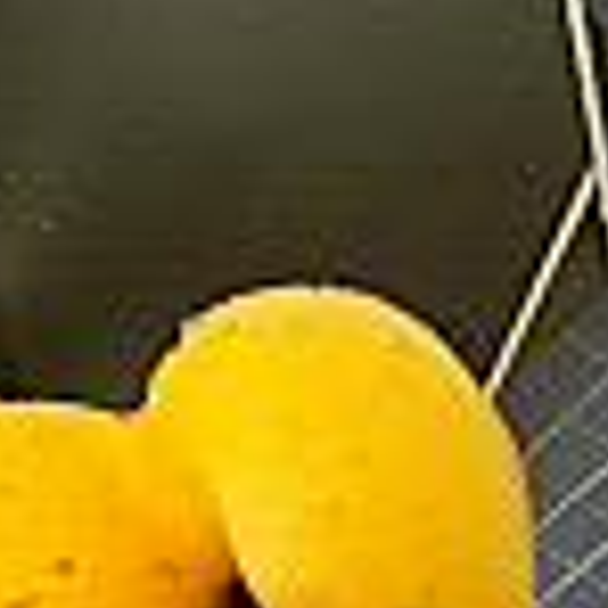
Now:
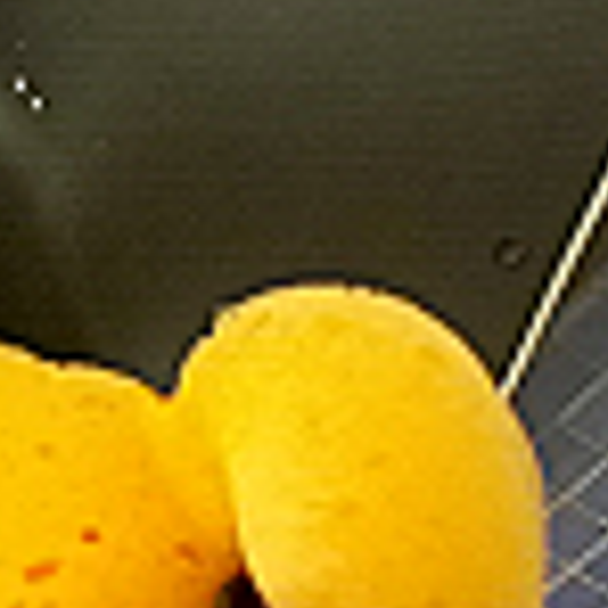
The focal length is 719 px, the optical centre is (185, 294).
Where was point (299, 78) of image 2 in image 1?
[240, 159]
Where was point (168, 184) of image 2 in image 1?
[111, 260]
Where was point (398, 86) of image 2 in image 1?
[337, 170]
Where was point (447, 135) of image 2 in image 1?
[386, 219]
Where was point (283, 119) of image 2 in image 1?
[224, 199]
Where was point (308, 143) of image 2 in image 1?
[249, 223]
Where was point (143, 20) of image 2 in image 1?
[85, 98]
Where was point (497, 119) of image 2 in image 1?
[433, 205]
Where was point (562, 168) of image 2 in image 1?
[498, 254]
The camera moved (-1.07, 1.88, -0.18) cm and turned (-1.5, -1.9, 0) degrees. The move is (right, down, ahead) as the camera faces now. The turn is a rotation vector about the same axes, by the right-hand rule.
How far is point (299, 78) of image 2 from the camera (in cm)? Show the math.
Match in image 1: (240, 159)
Lens distortion: small
Corrected for the turn = (240, 159) rotated by (1.5, 1.9, 0) degrees = (264, 139)
Shift in y = 139 − 78 = 61 px
Pixels from centre = 139 − 294 = -155 px
Depth = (focal length × move down − pixels from centre × move ahead) / shift = (719 × 1.88 − (-155) × (-0.18)) / 61 = (1351.72 − 27.9) / 61 = 1323.82 / 61 = 21.7 cm
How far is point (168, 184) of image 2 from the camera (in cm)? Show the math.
Match in image 1: (111, 260)
Lens distortion: small
Corrected for the turn = (111, 260) rotated by (1.5, 1.9, 0) degrees = (135, 241)
Shift in y = 241 − 184 = 57 px
Pixels from centre = 241 − 294 = -53 px
Depth = (focal length × move down − pixels from centre × move ahead) / shift = (719 × 1.88 − (-53) × (-0.18)) / 57 = (1351.72 − 9.54) / 57 = 1342.18 / 57 = 23.5 cm
